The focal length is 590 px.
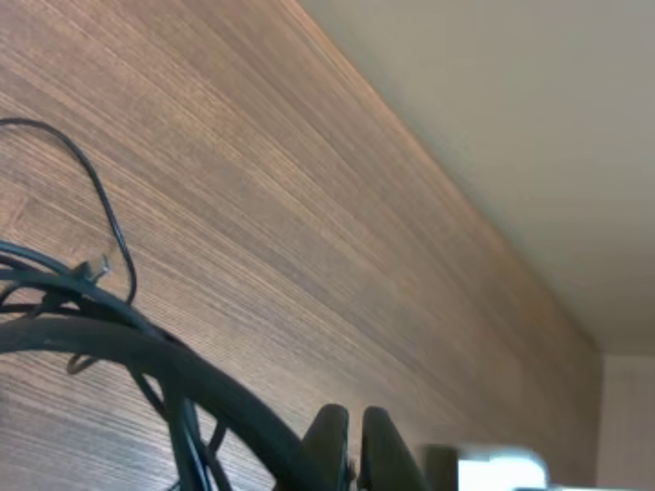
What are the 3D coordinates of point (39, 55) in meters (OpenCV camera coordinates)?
(-0.172, -0.114, 0.358)

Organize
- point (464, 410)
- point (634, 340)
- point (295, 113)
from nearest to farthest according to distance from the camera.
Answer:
1. point (295, 113)
2. point (464, 410)
3. point (634, 340)

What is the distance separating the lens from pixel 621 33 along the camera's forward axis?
0.469 meters

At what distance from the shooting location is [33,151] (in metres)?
0.350

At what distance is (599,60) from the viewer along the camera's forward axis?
0.500m

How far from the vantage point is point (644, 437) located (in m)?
0.930

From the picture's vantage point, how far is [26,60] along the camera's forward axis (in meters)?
0.352

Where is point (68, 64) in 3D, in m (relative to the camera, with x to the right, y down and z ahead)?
(-0.161, -0.113, 0.371)

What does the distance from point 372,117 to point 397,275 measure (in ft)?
0.535

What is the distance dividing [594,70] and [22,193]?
464 millimetres

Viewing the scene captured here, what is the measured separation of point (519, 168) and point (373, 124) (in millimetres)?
188

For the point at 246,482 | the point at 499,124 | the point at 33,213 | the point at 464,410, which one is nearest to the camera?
the point at 33,213

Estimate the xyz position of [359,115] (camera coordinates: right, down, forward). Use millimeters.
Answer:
(32, -129, 581)

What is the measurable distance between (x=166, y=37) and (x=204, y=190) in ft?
0.369

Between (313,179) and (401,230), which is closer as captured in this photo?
(313,179)

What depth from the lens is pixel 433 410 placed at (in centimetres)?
62.4

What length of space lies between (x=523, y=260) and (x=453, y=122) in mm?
286

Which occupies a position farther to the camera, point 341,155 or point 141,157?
point 341,155

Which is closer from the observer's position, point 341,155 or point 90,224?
point 90,224

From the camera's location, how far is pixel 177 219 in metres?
0.417

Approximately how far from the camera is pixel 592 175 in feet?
2.086

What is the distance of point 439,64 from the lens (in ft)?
1.847

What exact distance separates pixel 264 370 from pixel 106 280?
145 mm
